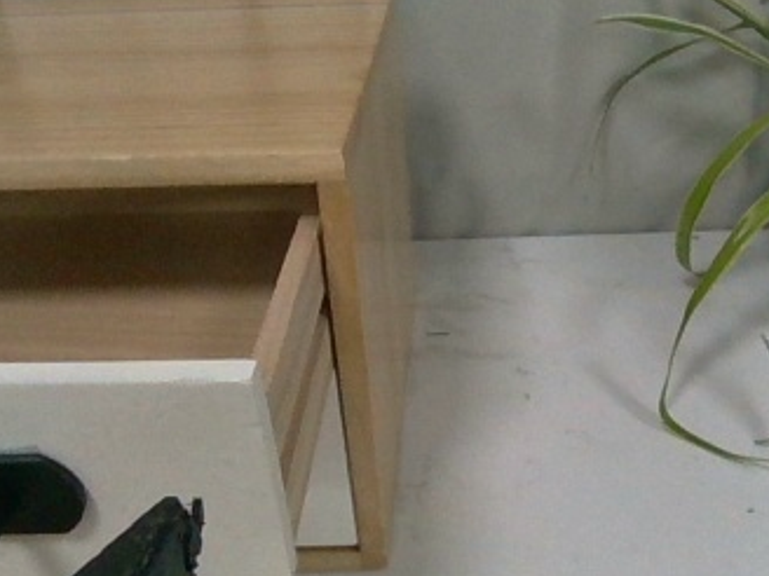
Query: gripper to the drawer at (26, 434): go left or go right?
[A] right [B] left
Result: [B]
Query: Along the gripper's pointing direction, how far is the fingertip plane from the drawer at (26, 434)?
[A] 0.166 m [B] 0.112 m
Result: [B]
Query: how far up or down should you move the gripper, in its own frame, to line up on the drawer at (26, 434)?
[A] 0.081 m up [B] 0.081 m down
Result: [B]
